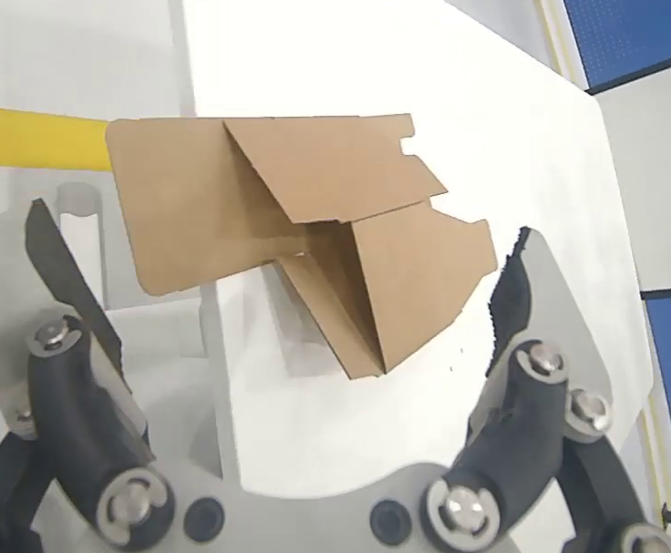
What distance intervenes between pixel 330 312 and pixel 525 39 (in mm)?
3103

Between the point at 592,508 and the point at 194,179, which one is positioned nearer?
the point at 592,508

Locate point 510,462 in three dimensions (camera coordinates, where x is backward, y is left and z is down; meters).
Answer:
(-0.071, -0.026, 0.028)

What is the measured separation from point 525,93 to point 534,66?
9.0 centimetres

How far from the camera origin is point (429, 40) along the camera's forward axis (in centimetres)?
38.9

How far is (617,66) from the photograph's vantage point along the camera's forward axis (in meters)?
2.93

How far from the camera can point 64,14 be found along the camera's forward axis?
71.4cm

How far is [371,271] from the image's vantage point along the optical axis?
0.23 meters

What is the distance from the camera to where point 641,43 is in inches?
110.23

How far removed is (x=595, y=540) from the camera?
77 millimetres

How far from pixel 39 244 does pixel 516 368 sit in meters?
0.10

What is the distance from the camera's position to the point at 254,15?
0.23m

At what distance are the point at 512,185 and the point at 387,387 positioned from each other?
32.5 cm

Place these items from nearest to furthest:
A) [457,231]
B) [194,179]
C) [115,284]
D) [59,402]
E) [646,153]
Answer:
[59,402] → [194,179] → [457,231] → [115,284] → [646,153]

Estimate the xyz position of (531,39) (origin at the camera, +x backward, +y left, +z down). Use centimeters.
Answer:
(-272.3, -128.8, -153.6)

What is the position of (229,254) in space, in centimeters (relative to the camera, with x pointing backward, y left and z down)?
(-20.6, 5.1, -1.0)

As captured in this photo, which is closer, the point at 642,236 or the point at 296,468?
the point at 296,468

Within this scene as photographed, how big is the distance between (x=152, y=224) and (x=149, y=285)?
2.6cm

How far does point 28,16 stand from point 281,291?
0.82 m

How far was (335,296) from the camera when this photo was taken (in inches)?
9.25

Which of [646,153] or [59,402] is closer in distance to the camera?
[59,402]

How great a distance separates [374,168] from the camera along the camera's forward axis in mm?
265

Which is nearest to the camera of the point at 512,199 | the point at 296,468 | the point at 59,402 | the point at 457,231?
the point at 59,402
